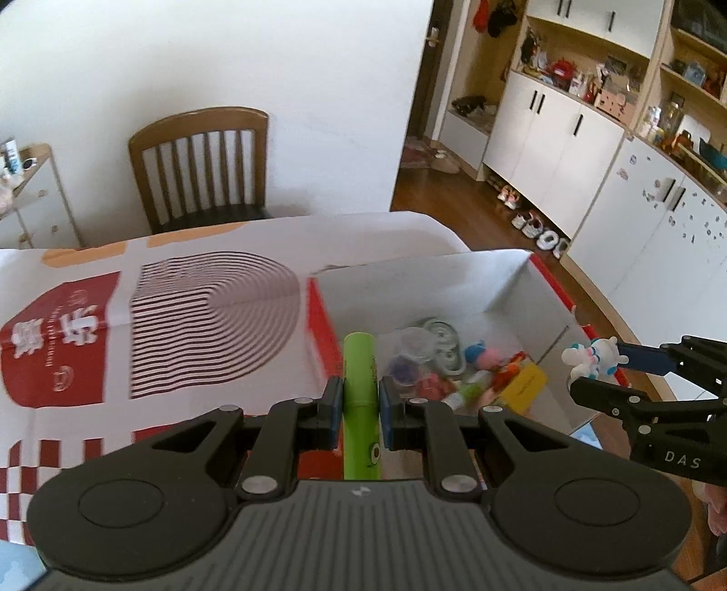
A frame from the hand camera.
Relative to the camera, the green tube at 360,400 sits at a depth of 13.5 cm.
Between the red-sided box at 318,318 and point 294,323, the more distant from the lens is point 294,323.
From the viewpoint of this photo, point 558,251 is 190.9 cm away.
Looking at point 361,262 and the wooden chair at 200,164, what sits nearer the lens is point 361,262.
